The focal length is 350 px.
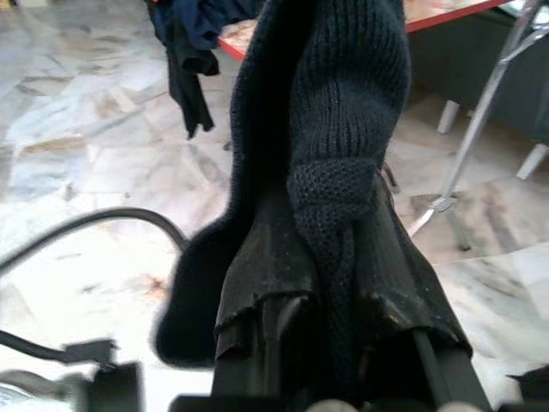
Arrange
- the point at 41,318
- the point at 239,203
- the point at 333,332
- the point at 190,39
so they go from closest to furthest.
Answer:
the point at 333,332 < the point at 239,203 < the point at 190,39 < the point at 41,318

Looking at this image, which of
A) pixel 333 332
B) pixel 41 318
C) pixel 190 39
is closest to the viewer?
pixel 333 332

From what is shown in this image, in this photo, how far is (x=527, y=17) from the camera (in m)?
0.637

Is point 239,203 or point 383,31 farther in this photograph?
point 239,203

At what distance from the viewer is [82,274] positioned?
3.598 ft

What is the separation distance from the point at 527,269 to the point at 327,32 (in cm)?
125.9

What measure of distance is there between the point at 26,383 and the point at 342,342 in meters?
0.234

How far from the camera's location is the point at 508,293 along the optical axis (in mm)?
990

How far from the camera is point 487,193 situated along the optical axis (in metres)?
1.274

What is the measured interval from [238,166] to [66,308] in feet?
3.840

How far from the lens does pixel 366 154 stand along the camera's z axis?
0.201 feet

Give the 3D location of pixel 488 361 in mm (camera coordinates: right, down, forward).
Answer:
(531, 404, 866)

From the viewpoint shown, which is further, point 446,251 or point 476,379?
point 446,251

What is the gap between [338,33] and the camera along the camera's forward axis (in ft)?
0.200

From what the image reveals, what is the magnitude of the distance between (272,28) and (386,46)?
0.070ft

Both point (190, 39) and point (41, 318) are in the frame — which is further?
point (41, 318)

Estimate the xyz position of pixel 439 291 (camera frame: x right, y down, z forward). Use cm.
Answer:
(2.9, 1.6, 6.2)

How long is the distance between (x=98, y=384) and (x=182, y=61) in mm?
614

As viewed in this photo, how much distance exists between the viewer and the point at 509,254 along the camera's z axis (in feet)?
3.553

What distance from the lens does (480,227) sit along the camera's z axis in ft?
3.813

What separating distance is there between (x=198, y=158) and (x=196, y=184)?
0.155 metres

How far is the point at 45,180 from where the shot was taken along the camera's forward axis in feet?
4.480

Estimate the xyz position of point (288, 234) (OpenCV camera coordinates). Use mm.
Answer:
(2, 6, 61)
